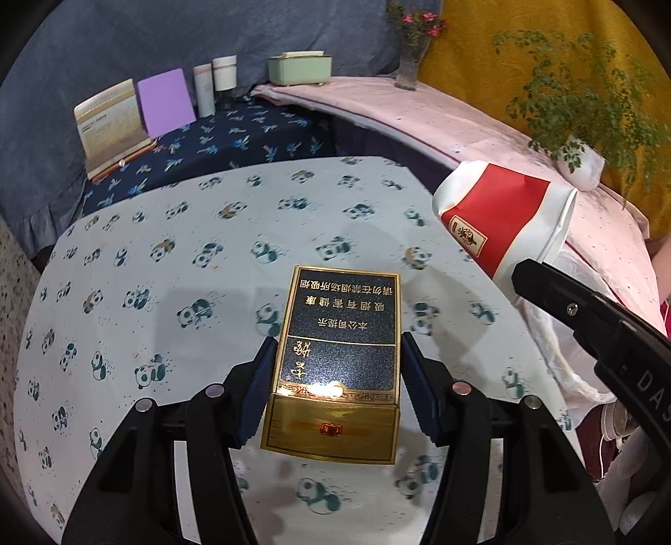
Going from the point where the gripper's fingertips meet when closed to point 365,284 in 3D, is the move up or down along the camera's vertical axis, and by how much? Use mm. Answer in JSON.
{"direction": "up", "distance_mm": 29}

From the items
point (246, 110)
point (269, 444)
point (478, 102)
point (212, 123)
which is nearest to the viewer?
point (269, 444)

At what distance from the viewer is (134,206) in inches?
12.38

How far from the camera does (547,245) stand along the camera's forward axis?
0.325ft

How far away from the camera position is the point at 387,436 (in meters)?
0.090

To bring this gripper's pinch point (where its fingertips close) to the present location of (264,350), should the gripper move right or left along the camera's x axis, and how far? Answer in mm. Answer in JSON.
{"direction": "left", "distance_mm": 30}

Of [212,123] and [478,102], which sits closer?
[212,123]

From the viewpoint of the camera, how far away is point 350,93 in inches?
25.93

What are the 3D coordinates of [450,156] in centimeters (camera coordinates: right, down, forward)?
(20.9, -21.2, 40.5)

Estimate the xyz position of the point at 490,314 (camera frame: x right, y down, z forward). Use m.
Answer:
(0.158, 0.044, 0.230)

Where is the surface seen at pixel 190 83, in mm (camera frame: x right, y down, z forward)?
(-482, -624, 576)

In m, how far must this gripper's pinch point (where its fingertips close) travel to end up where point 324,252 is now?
0.149

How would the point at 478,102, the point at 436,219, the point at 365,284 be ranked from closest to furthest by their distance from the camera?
the point at 365,284 → the point at 436,219 → the point at 478,102

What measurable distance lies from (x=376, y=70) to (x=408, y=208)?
1.056 m

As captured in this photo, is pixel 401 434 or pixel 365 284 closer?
pixel 365 284

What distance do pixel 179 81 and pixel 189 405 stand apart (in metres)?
0.939

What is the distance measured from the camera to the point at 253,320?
0.214 meters

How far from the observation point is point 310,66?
24.98 inches

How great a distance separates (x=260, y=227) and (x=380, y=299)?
0.206 metres

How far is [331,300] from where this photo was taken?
0.124 m

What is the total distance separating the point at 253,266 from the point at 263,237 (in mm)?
43

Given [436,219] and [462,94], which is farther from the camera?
[462,94]

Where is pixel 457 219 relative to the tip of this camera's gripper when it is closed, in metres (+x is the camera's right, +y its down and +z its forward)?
(0.072, -0.067, 0.009)

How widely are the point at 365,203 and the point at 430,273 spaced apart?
0.128 meters

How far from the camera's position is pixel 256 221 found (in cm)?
29.3

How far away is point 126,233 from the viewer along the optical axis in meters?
0.276

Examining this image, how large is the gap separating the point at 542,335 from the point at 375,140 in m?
0.642
